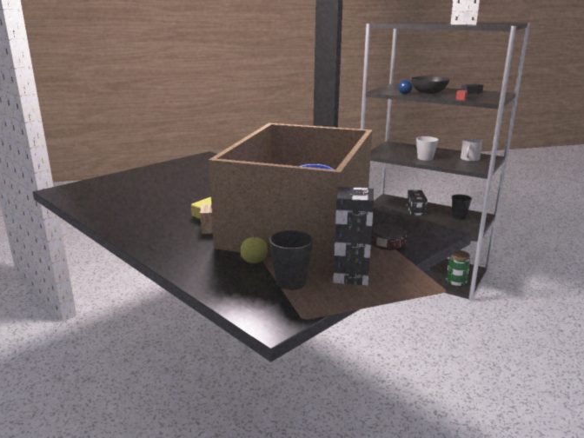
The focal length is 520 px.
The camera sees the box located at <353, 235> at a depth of 1.052 m.
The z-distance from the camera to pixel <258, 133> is 1.410 m.
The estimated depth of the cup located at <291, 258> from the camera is 1.032 m.
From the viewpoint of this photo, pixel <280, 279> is 1.068 m away.
